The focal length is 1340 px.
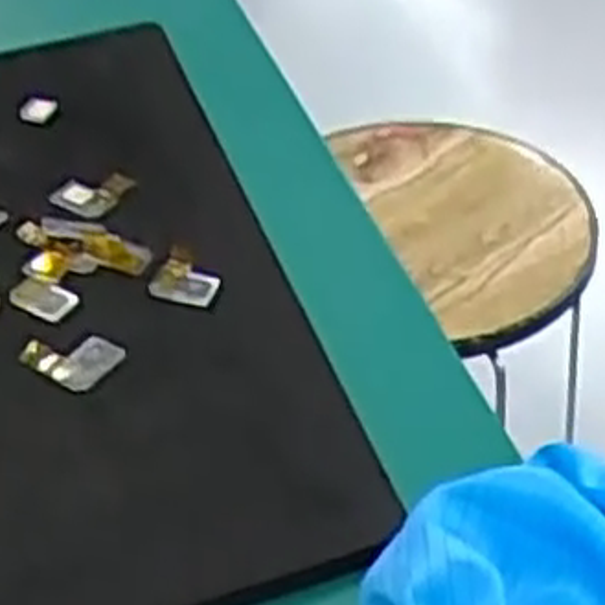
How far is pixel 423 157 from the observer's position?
3.694 ft

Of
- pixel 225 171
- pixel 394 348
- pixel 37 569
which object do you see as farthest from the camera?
pixel 225 171

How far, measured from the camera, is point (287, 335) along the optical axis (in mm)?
516

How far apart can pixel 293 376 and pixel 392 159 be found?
26.39 inches

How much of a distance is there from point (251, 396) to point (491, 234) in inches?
23.23

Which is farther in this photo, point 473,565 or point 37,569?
point 37,569

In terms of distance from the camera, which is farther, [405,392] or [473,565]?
[405,392]

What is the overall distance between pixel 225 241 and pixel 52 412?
0.109m

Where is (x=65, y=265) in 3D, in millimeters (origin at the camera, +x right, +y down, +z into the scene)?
(-95, -14, 545)

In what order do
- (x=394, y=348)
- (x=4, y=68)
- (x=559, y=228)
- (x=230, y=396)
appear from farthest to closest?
(x=559, y=228) > (x=4, y=68) > (x=394, y=348) > (x=230, y=396)

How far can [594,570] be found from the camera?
1.072 feet

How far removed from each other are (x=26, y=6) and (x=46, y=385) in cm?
90.7

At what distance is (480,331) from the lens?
3.186ft

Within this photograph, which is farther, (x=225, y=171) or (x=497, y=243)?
(x=497, y=243)

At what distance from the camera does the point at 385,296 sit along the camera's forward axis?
54.4 cm

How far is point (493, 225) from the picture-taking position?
1.050 m

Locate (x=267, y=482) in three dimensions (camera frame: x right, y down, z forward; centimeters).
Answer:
(-1.2, 6.1, 45.2)

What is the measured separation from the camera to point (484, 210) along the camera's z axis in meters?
1.054

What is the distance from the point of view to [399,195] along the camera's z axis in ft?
3.640

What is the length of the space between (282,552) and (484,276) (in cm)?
62.1

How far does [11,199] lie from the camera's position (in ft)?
1.919

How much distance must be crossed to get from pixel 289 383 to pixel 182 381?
0.039 metres

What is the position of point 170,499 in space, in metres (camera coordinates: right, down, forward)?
(-0.045, 0.066, 0.453)
